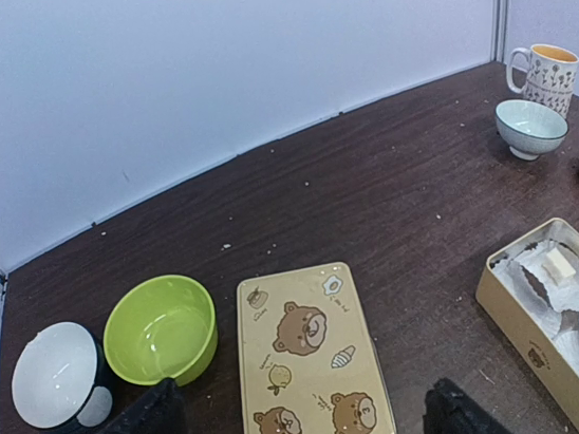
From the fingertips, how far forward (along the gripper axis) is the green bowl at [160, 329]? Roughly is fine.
19 cm.
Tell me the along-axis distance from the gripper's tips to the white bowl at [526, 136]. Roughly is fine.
34 cm.
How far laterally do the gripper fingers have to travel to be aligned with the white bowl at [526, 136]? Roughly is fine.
Right 29 cm.
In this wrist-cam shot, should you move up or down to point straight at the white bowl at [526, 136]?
Up.
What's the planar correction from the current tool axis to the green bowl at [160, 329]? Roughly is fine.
Left 15 cm / down 15 cm.
